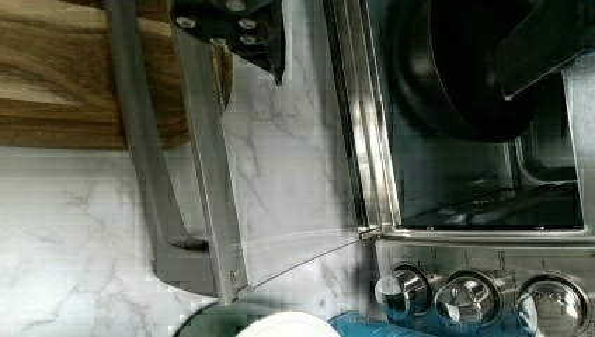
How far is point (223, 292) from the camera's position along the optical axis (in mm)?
240

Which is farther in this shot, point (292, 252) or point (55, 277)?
point (292, 252)

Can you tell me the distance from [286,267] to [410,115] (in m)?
0.18

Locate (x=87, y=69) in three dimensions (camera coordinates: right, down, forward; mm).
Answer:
(-136, -60, 274)

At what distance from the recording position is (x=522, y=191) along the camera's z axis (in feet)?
1.48

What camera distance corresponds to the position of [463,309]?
0.29 metres

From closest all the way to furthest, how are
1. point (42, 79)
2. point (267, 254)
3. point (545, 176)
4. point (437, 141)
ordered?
point (42, 79) → point (267, 254) → point (437, 141) → point (545, 176)

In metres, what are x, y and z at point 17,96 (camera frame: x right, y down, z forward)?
(-0.167, -0.040, 0.253)

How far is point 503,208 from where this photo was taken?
37.4cm

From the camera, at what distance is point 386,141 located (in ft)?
1.19

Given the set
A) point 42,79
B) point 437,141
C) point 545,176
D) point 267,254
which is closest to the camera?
point 42,79

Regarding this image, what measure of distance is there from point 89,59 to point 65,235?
111 millimetres

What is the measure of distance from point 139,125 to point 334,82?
0.16 m

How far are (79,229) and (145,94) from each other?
95 mm

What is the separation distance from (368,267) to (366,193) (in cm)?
8.9

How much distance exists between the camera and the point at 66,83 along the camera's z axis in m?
0.27

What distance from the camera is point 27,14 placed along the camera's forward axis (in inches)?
10.15

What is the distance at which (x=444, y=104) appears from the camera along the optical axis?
13.75 inches

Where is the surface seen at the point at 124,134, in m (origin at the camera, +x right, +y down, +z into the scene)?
(-0.119, -0.020, 0.286)

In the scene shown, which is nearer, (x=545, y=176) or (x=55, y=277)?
(x=55, y=277)

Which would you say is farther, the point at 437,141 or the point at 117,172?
the point at 437,141

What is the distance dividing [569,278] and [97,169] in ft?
0.99

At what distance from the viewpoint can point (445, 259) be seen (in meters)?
0.32
